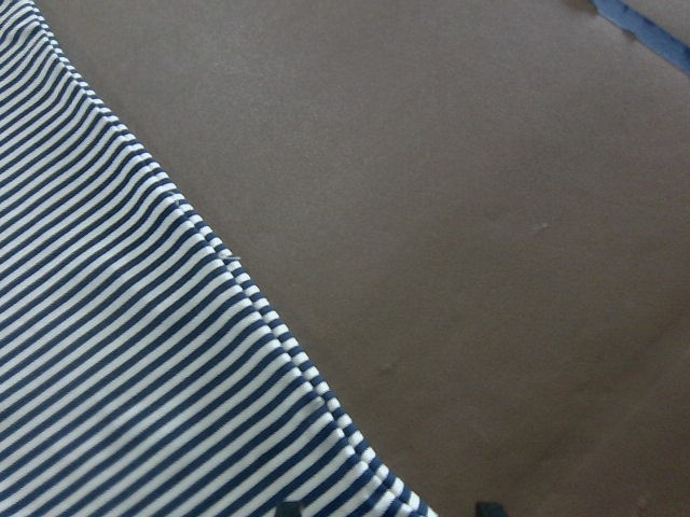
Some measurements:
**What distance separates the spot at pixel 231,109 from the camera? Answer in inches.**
8.3 inches

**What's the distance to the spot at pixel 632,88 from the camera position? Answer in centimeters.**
19.1 centimeters

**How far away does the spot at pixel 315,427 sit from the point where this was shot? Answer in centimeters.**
16.3 centimeters

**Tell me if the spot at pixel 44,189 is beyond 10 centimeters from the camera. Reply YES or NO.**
YES

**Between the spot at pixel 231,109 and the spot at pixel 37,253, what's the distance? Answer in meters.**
0.098 meters

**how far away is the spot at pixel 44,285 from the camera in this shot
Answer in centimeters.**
19.6 centimeters

